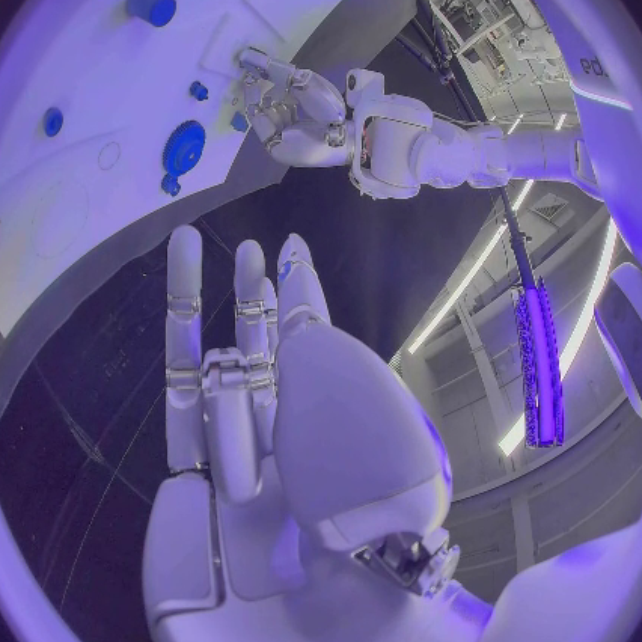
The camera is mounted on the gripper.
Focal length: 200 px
what depth is the surface at x=202, y=165 at
A. 25 centimeters
B. 98 centimeters
C. 49 centimeters
A
nearer the camera? the surface at x=436, y=253 or the surface at x=162, y=253
A. the surface at x=436, y=253
B. the surface at x=162, y=253
B
Let me know the depth of the surface at x=142, y=321.
A. 20 centimeters
B. 29 centimeters
C. 58 centimeters
D. 41 centimeters
C
From this vantage point, how far off is the surface at x=186, y=146?
A. 53 centimeters
B. 10 centimeters
C. 30 centimeters
D. 17 centimeters
D
Tell me which of the surface at x=158, y=326 and the surface at x=412, y=287 sits nearer to the lens.
A. the surface at x=412, y=287
B. the surface at x=158, y=326
B
Estimate the real-world distance between the surface at x=158, y=326 and the surface at x=436, y=253.
A. 154 centimeters
B. 272 centimeters
C. 479 centimeters
A
